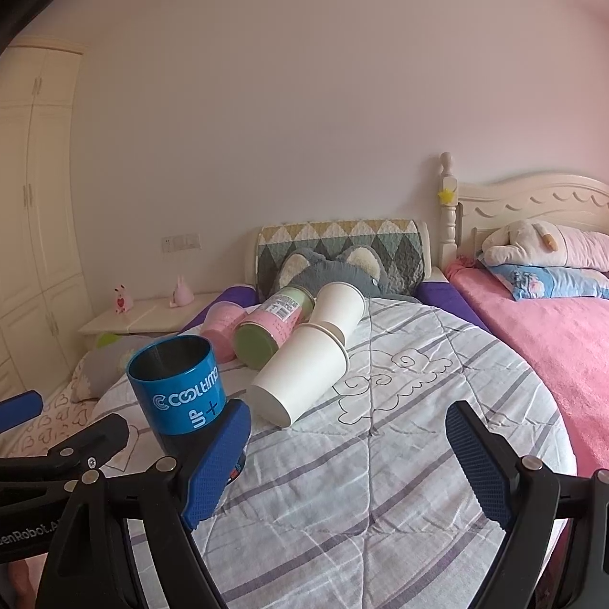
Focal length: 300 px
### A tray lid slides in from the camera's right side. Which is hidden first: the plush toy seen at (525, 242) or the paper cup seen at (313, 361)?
the plush toy

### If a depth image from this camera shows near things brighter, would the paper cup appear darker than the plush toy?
no

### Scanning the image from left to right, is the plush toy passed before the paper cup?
no

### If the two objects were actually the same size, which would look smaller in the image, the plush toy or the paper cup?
the plush toy

